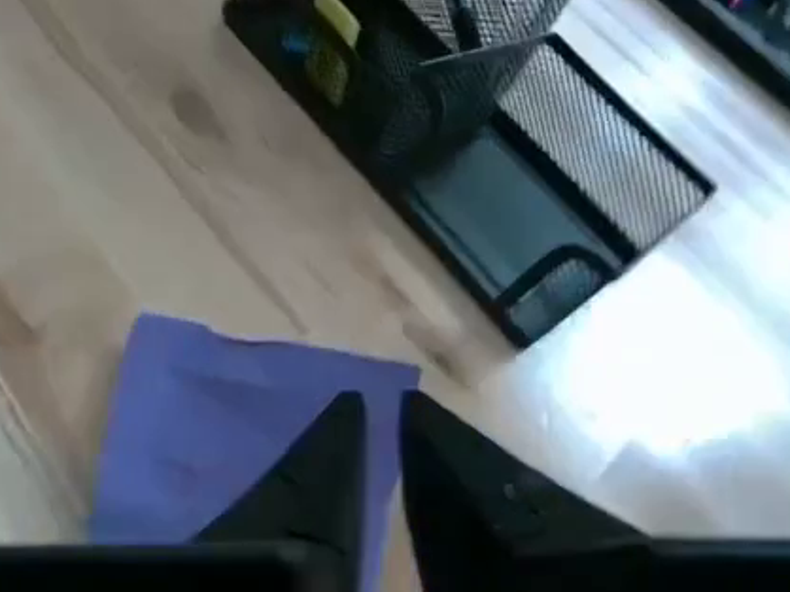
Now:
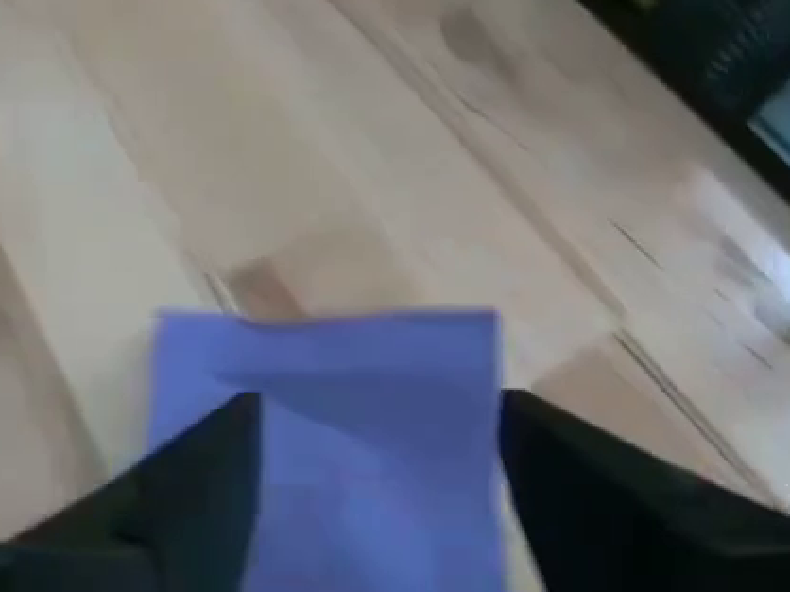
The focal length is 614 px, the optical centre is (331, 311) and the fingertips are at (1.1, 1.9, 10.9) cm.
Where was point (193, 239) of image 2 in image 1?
out of view
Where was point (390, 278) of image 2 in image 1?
[110, 299]
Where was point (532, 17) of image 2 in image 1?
[250, 103]
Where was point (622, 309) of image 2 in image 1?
[305, 328]
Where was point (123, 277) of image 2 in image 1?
out of view
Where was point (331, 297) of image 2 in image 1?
[52, 313]
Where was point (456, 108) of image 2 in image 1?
[181, 165]
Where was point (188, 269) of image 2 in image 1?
out of view
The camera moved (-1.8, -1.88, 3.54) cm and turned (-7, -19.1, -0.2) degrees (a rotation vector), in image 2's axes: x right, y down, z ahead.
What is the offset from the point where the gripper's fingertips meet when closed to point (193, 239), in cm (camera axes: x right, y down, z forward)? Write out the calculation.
Same point in image 1: out of view, so can't triangulate
Depth by eye ≈ 15.8 cm
Right of the camera = (x − centre x) × depth / focal length = (193 − 331) × 15.8 / 614 = -3.6 cm
Down from the camera = (y − centre y) × depth / focal length = (239 − 311) × 15.8 / 614 = -1.9 cm
From the fingertips = (right, down, depth) − fingertips = (-3.6, -1.9, 15.8) − (1.1, 1.9, 10.9) = (-4.7, -3.8, 4.9) cm
Would the fingertips close on that exact spot? no
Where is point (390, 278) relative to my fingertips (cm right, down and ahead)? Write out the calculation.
Same point in image 1: (110, 299)
Lens distortion: small
With the camera's turn undone = (110, 299) rotated by (7, 19.1, 0.2) degrees = (323, 225)
Disparity in x = 323 − 390 = -67 px
Pixels from centre = 323 − 331 = -8 px
Depth = (focal length × move right − pixels from centre × move ahead) / disparity = (614 × (-1.8) − (-8) × 3.54) / (-67) = (-1105.2 − (-28.32)) / (-67) = -1076.88 / (-67) = 16.1 cm
Right of the camera = (x − centre x) × depth / focal length = (390 − 331) × 16.1 / 614 = 1.5 cm
Down from the camera = (y − centre y) × depth / focal length = (278 − 311) × 16.1 / 614 = -0.9 cm
From the fingertips = (right, down, depth) − fingertips = (1.5, -0.9, 16.1) − (1.1, 1.9, 10.9) = (0.4, -2.8, 5.2) cm
Would the fingertips close on that exact spot? no
